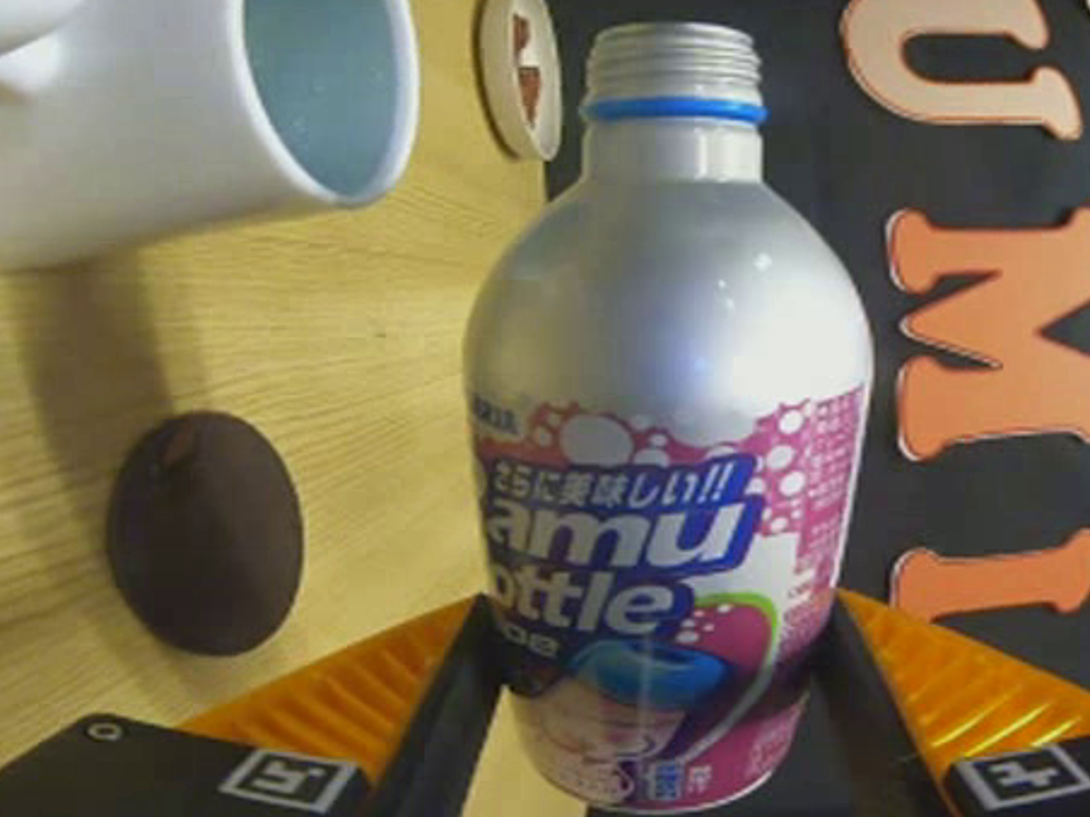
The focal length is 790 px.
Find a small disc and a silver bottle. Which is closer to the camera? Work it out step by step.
Small disc: at (522, 66), depth ≈ 62.2 cm
Silver bottle: at (669, 396), depth ≈ 10.1 cm
Depths: 10.1 < 62.2
Closer to the camera: silver bottle
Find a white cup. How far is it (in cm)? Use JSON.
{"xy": [138, 83], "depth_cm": 10.2}
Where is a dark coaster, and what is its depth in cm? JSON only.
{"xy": [206, 531], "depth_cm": 22.1}
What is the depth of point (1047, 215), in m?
0.818
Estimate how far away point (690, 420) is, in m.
0.101
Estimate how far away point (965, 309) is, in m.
0.832
